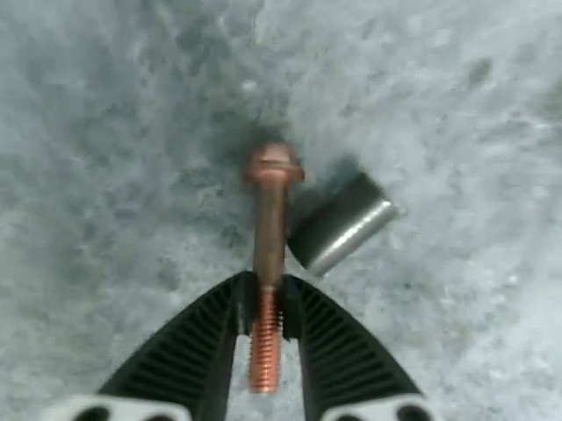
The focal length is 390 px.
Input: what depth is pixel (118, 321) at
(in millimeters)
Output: 149
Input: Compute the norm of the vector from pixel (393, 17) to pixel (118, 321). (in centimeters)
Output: 14
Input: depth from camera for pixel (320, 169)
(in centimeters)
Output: 13
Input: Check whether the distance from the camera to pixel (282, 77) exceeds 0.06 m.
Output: Yes
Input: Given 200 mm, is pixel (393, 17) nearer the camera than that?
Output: Yes
